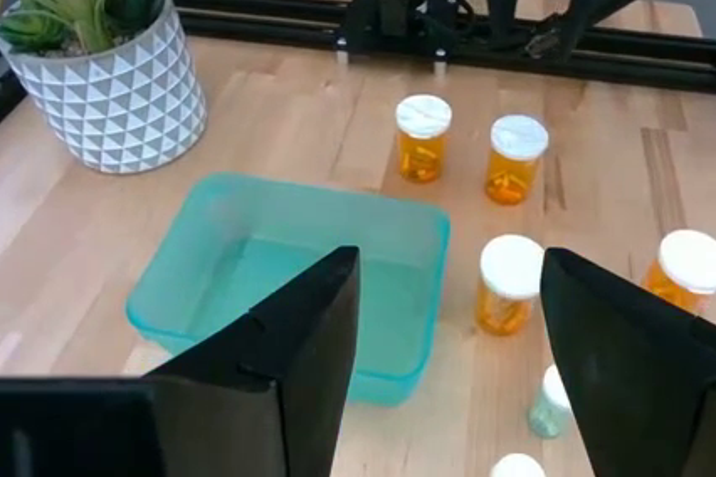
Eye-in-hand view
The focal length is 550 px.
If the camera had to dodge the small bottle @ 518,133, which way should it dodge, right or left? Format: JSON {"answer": "left"}
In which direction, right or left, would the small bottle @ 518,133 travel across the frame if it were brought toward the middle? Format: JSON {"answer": "left"}
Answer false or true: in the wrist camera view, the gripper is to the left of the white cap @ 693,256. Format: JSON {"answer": "true"}
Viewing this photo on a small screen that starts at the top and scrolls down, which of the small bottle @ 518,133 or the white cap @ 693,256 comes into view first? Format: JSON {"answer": "the small bottle"}
